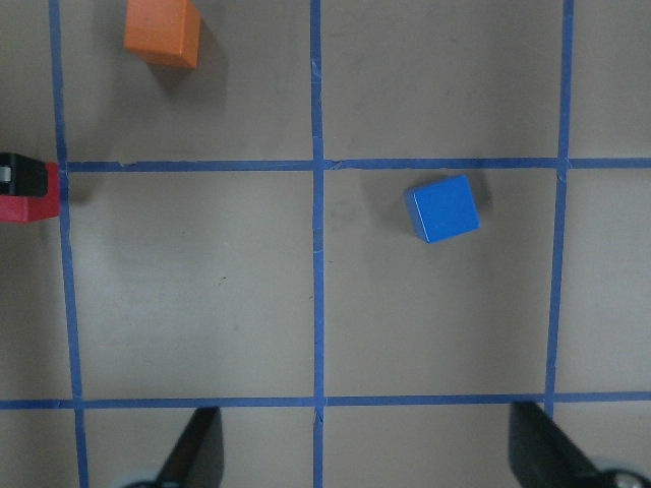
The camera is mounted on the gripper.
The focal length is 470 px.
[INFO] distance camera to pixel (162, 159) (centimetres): 45.5
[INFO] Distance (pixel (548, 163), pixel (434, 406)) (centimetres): 26.9
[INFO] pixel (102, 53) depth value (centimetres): 44.3
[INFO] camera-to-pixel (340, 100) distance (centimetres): 45.1
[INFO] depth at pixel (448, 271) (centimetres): 47.2
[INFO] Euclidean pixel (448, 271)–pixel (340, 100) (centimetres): 19.9
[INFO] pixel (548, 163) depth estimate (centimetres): 46.1
